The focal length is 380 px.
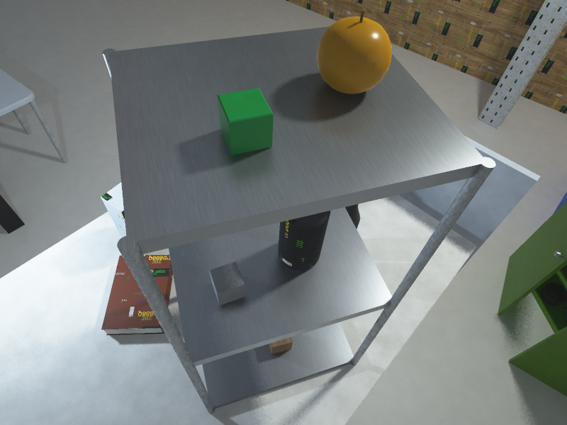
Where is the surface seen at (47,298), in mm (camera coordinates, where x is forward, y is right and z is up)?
(853, -528, -192)

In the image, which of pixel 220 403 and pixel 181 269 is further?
pixel 220 403

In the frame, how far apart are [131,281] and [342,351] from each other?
48.6cm

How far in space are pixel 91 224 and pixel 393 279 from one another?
30.35 inches

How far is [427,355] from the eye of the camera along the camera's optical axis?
1647 mm

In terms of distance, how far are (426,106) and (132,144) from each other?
10.95 inches

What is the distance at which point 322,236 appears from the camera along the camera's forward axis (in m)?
0.531

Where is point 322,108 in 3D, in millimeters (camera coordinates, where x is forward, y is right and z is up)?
(366, 38, 100)

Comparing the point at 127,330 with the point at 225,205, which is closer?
the point at 225,205

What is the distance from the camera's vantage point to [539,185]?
2.306 metres

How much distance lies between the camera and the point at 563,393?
157.3cm

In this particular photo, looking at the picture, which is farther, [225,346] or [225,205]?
[225,346]

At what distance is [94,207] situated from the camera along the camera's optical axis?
6.684ft

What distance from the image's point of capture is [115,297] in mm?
826

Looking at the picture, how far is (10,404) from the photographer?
2.370 feet

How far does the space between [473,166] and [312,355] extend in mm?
578

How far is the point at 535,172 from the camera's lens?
2.371 meters
